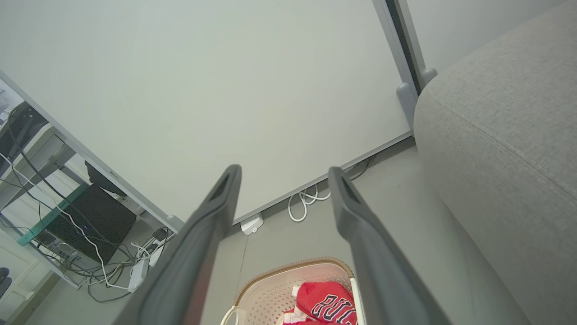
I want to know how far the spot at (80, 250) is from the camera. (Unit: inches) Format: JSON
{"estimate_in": 53.2}
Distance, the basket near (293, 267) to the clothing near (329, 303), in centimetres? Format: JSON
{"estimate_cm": 10.2}
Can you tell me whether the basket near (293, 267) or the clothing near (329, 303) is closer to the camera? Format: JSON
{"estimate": "clothing"}
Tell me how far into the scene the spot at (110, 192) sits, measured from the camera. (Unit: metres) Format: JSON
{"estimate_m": 1.906}
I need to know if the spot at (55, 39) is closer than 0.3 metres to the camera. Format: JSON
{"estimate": false}
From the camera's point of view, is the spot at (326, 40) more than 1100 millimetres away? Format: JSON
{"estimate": false}
